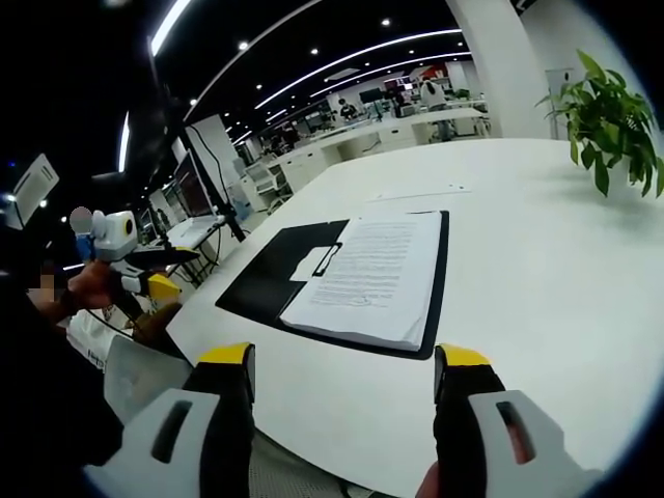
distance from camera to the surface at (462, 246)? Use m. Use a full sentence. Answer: In camera coordinates, the surface at (462, 246) has a depth of 0.325m.
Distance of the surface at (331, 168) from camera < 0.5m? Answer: No.
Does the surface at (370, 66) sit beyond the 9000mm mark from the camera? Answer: No.
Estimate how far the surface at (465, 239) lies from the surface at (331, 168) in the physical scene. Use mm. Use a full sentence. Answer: The actual distance between the surface at (331, 168) and the surface at (465, 239) is close to 986mm.
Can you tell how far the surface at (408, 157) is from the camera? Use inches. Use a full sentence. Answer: Looking through the camera, the surface at (408, 157) is about 33.4in away.
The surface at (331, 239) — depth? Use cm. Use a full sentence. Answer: From the lens, the surface at (331, 239) is about 50.5cm away.
